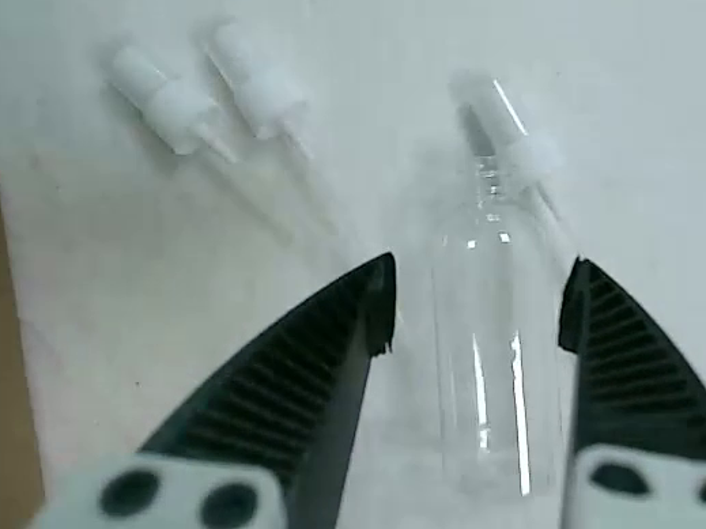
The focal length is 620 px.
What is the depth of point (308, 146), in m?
0.244
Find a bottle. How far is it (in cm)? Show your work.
Location: (497, 288)
Endpoints: (495, 159), (498, 498)
Size in pixels = √((498 - 495)² + (498 - 159)²) = 339 px
True size ≈ 13.0 cm
Depth = focal length × true size / size in pixels = 620 × 13.0 / 339 = 23.8 cm
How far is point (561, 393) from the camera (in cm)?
23.9
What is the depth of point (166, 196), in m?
0.238
